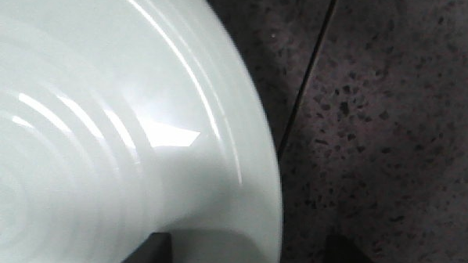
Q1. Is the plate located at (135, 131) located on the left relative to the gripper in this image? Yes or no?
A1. Yes

